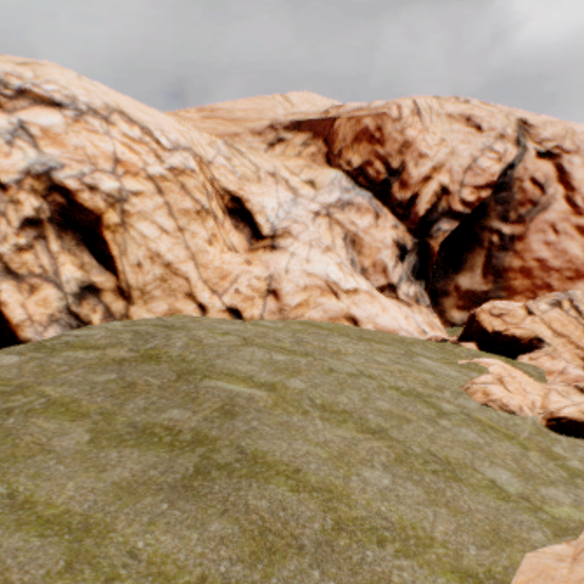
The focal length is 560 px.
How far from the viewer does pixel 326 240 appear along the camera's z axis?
106ft

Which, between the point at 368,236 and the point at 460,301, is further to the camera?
the point at 460,301

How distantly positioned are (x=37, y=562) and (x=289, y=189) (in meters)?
27.3

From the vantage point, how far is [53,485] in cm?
1078

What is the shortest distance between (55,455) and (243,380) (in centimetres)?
491

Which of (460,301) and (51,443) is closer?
(51,443)

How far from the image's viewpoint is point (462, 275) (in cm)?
3685

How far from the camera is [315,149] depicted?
126 ft

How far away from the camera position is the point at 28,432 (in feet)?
42.6

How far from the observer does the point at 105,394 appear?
582 inches

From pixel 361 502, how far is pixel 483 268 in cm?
2976

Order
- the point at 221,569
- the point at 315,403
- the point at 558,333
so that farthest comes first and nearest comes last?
the point at 558,333
the point at 315,403
the point at 221,569

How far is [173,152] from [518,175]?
23.1 metres

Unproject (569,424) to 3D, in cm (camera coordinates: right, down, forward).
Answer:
(784, 368, 1476)

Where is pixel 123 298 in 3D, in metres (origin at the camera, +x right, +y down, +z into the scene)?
(-6.53, 0.40, 23.03)

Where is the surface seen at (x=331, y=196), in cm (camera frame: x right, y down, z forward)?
(249, -546, 3501)

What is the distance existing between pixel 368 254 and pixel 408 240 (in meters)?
2.95

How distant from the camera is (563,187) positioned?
1480 inches

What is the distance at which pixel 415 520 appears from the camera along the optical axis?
31.1 feet

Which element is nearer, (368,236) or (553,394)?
(553,394)

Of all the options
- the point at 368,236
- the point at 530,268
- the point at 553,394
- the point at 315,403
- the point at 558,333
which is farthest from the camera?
the point at 530,268

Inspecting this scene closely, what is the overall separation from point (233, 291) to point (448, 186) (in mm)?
16275

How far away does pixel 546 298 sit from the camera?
87.2ft
